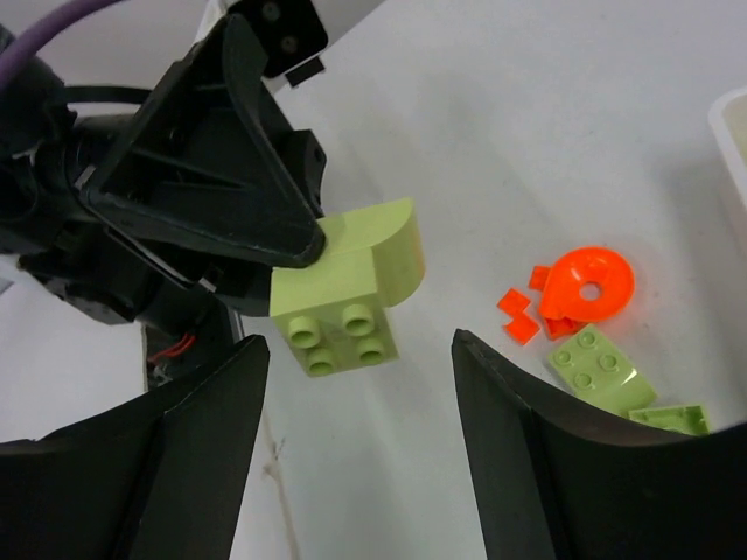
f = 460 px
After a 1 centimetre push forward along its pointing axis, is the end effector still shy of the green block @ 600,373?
Yes.
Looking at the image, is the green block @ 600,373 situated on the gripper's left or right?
To line up with the green block @ 600,373, the gripper must shift right.
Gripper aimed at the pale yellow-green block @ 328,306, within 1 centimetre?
No.
